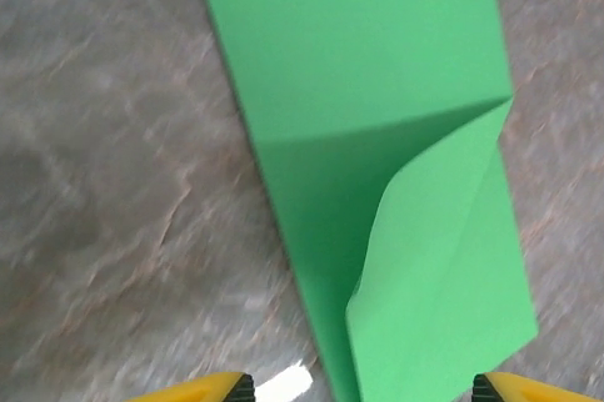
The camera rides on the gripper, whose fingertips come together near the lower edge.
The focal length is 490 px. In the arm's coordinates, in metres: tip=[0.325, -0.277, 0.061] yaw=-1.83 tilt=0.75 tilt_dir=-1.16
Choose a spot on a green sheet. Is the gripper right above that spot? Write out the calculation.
Green sheet: at (358, 28)
Going straight down, the gripper lands at: (257, 340)
Offset right in the picture ~ 0.033 m
Offset up in the picture ~ 0.090 m
Picture right, in the arm's axes = (cos(yaw), sin(yaw)) = (cos(-1.83), sin(-1.83)) = (-0.256, -0.967)
Picture up, in the arm's axes = (-sin(yaw), cos(yaw)) = (0.967, -0.256)
Move = offset right * picture right + offset up * picture up = 0.033 * (-0.256, -0.967) + 0.090 * (0.967, -0.256) = (0.079, -0.055) m
New position = tip + move = (0.325, -0.277) + (0.079, -0.055) = (0.404, -0.332) m
Length of the move = sqrt(0.079**2 + (-0.055)**2) = 0.096 m
Lined up (within 0.02 m)? 0.096 >= 0.02, so no
